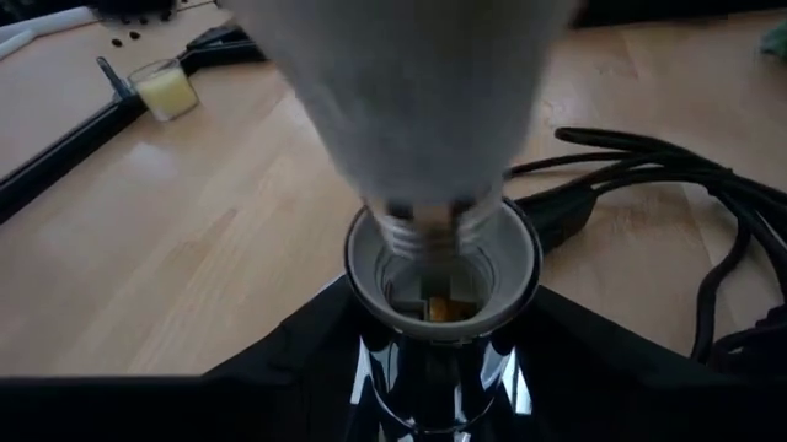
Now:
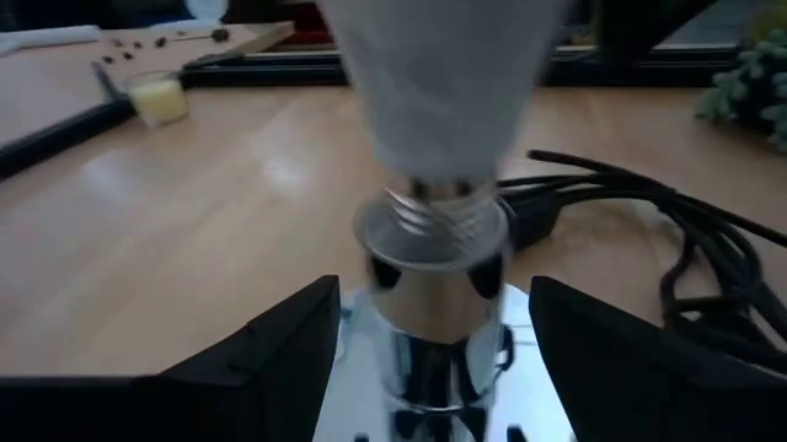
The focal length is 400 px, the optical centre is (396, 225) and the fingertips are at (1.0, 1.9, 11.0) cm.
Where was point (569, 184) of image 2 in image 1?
[605, 174]
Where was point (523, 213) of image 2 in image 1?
[549, 214]
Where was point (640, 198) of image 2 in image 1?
[687, 181]
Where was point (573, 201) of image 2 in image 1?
[609, 189]
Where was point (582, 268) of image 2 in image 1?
[618, 265]
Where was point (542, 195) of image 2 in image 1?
[572, 192]
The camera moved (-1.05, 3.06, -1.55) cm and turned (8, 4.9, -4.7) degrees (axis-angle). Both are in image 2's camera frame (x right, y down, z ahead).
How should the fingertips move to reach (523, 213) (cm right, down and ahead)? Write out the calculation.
In image 1: (549, 214)
Lens distortion: small
With the camera's turn undone = (549, 214) rotated by (-8, -4.9, 4.7) degrees = (510, 281)
Parallax in y = 281 - 213 = 68 px
Pixels from centre = 281 - 225 = 56 px
Depth = (focal length × move down - pixels from centre × move ahead) / parallax = (400 × 3.06 - 56 × (-1.55)) / 68 = (1224 - (-86.8)) / 68 = 1310.8 / 68 = 19.3 cm
Right of the camera = (x - centre x) × depth / focal length = (523 - 396) × 19.3 / 400 = 6.1 cm
Down from the camera = (y - centre y) × depth / focal length = (213 - 225) × 19.3 / 400 = -0.6 cm
Offset = (right, down, depth) - fingertips = (6.1, -0.6, 19.3) - (1.0, 1.9, 11.0) = (5.1, -2.5, 8.3) cm
Between the fingers? no
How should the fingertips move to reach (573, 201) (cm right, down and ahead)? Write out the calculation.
In image 1: (609, 189)
Lens distortion: small
With the camera's turn undone = (609, 189) rotated by (-8, -4.9, 4.7) degrees = (567, 261)
Parallax in y = 261 - 201 = 60 px
Pixels from centre = 261 - 225 = 36 px
Depth = (focal length × move down - pixels from centre × move ahead) / parallax = (400 × 3.06 - 36 × (-1.55)) / 60 = (1224 - (-55.8)) / 60 = 1279.8 / 60 = 21.3 cm
Right of the camera = (x - centre x) × depth / focal length = (573 - 396) × 21.3 / 400 = 9.4 cm
Down from the camera = (y - centre y) × depth / focal length = (201 - 225) × 21.3 / 400 = -1.3 cm
Offset = (right, down, depth) - fingertips = (9.4, -1.3, 21.3) - (1.0, 1.9, 11.0) = (8.4, -3.2, 10.3) cm
Between the fingers? no
